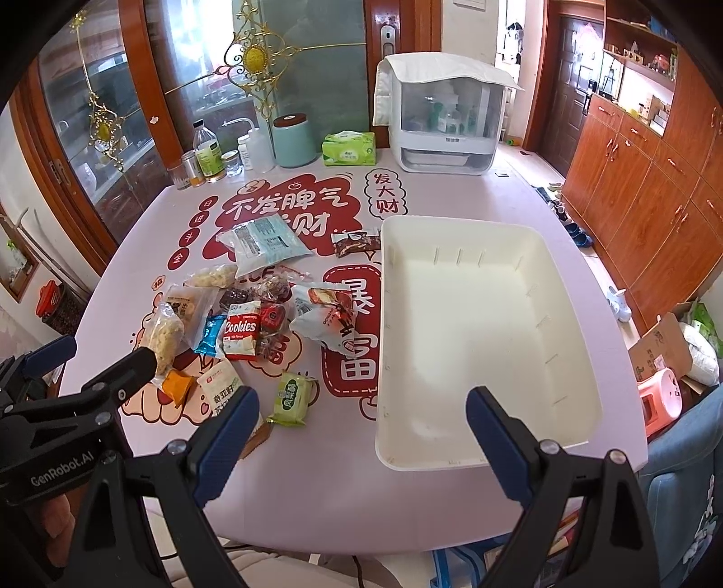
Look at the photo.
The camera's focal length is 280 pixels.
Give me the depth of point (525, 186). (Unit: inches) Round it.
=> Depth: 22 inches.
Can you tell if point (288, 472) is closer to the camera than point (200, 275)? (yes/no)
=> yes
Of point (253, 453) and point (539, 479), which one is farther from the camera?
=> point (253, 453)
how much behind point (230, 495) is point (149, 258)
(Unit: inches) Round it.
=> I'd say 10 inches.
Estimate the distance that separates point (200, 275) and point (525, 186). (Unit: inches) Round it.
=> roughly 29 inches
